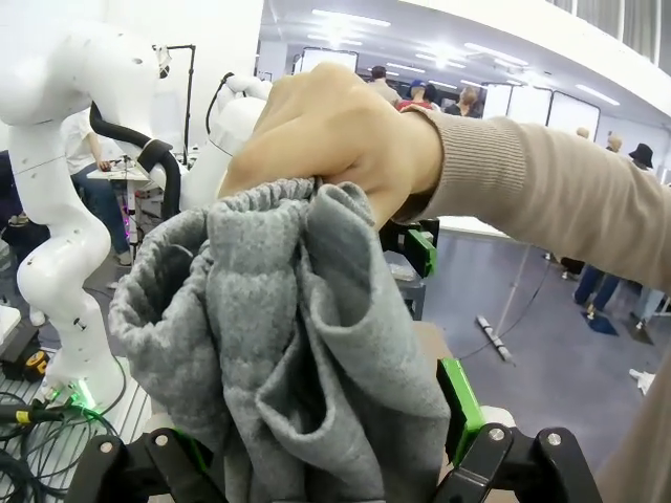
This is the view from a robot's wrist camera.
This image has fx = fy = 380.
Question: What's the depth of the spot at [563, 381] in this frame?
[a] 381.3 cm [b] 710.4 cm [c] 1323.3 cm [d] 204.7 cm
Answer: d

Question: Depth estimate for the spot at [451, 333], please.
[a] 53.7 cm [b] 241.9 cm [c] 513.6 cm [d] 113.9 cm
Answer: b

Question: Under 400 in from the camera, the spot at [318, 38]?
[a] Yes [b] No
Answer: a

